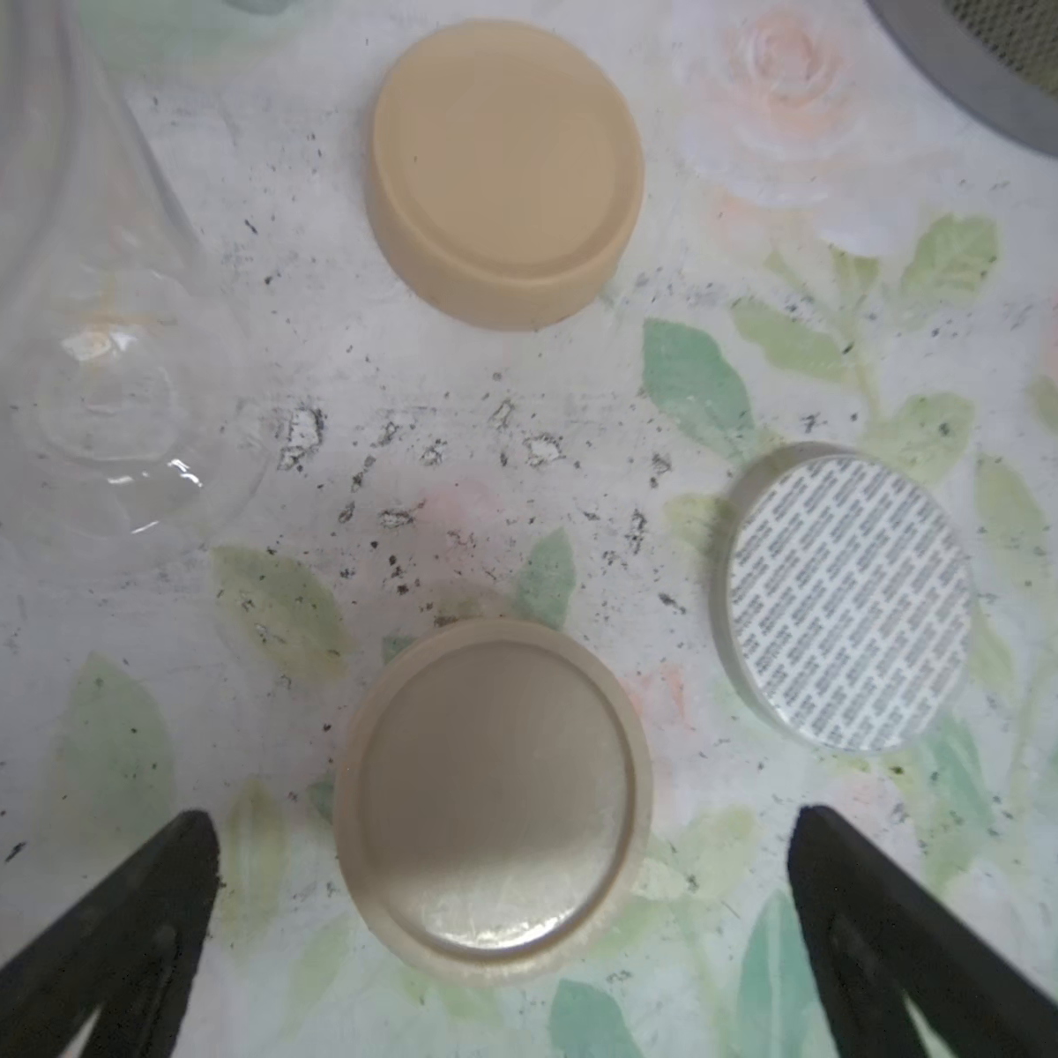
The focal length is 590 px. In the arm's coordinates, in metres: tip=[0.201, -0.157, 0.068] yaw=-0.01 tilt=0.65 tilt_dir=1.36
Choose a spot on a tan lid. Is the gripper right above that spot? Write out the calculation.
Tan lid: pixel (491, 796)
Where the gripper would land: (484, 772)
Offset right in the picture: about 0.002 m
Offset up in the picture: about -0.005 m
Picture right, in the arm's axes = (cos(yaw), sin(yaw)) = (cos(-0.01), sin(-0.01)) = (1.000, -0.010)
Picture up, in the arm's axes = (-sin(yaw), cos(yaw)) = (0.010, 1.000)
Move = offset right * picture right + offset up * picture up = 0.002 * (1.000, -0.010) + (-0.005) * (0.010, 1.000) = (0.002, -0.005) m
New position = tip + move = (0.201, -0.157) + (0.002, -0.005) = (0.203, -0.162) m
Length of the move = sqrt(0.002^2 + (-0.005)^2) = 0.005 m
Lined up (within 0.02 m)? 0.005 < 0.02, so yes
